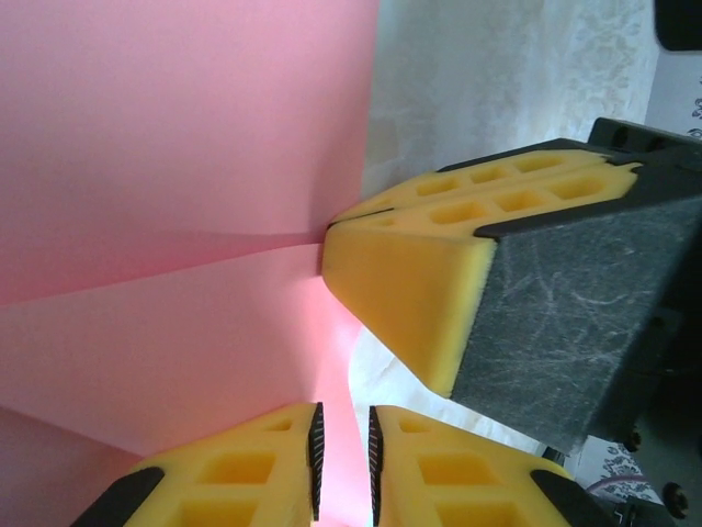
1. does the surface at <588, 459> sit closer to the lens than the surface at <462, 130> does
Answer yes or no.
No.
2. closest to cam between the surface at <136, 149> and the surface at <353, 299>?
The surface at <136, 149>.
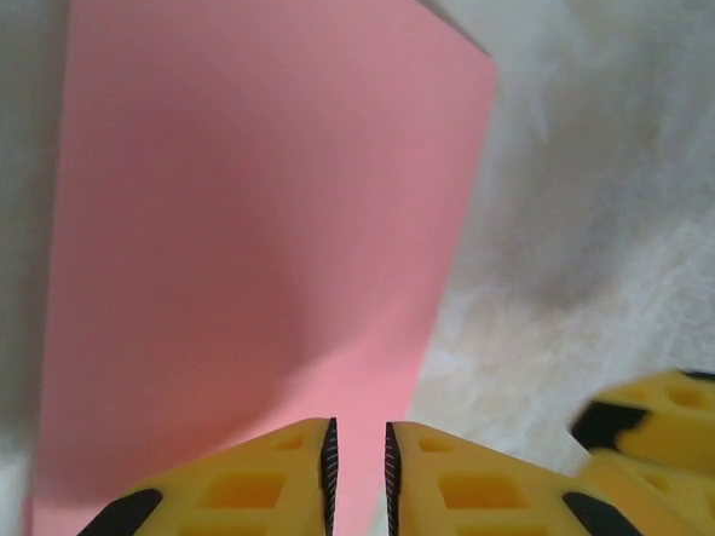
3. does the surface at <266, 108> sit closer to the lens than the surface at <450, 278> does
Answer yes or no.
Yes.
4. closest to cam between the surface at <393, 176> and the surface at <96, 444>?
The surface at <96, 444>.
